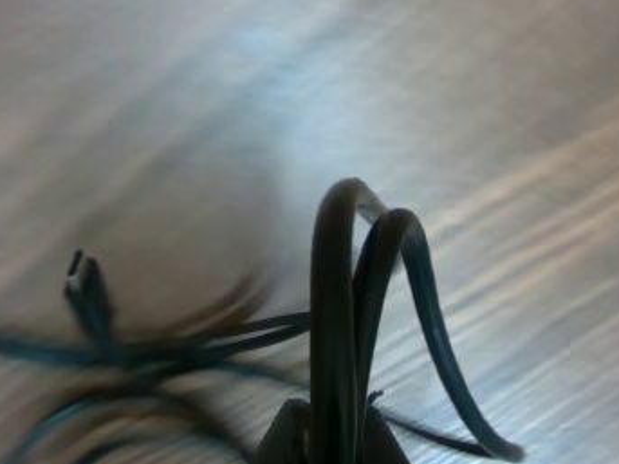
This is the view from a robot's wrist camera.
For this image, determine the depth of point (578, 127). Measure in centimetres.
25.1cm
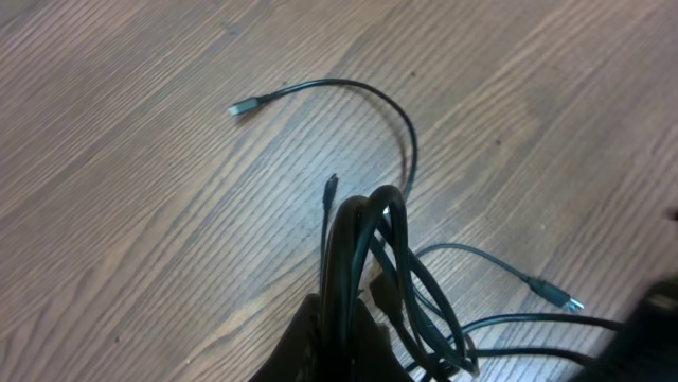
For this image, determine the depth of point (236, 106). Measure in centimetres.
33.5cm
